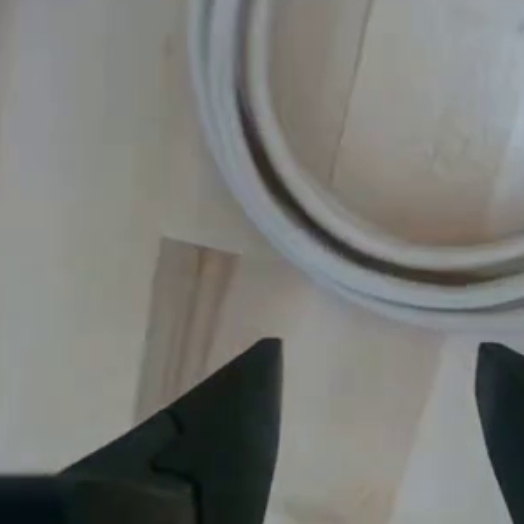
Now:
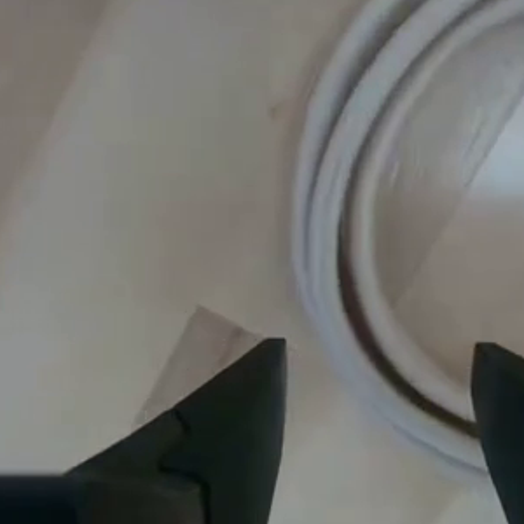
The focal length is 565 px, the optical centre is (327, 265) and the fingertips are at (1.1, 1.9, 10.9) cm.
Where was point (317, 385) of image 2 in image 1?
[273, 275]
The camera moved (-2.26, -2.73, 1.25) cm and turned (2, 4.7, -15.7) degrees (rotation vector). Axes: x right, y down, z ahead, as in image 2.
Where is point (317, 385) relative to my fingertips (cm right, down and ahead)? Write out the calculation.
Same point in image 1: (273, 275)
Lens distortion: small
Without the rotation = (273, 275) rotated by (-2, -4.7, 15.7) degrees = (223, 273)
Parallax in y = 273 - 385 = -112 px
Pixels from centre = 273 - 265 = 8 px
Depth = (focal length × move down - pixels from centre × move ahead) / parallax = (565 × (-2.73) - 8 × 1.25) / (-112) = (-1542.45 - 10) / (-112) = -1552.45 / (-112) = 13.9 cm
Right of the camera = (x - centre x) × depth / focal length = (317 - 327) × 13.9 / 565 = -0.2 cm
Down from the camera = (y - centre y) × depth / focal length = (385 - 265) × 13.9 / 565 = 3.0 cm
From the fingertips = (right, down, depth) - fingertips = (-0.2, 3.0, 13.9) - (1.1, 1.9, 10.9) = (-1.3, 1.1, 3.0) cm
Between the fingers? no
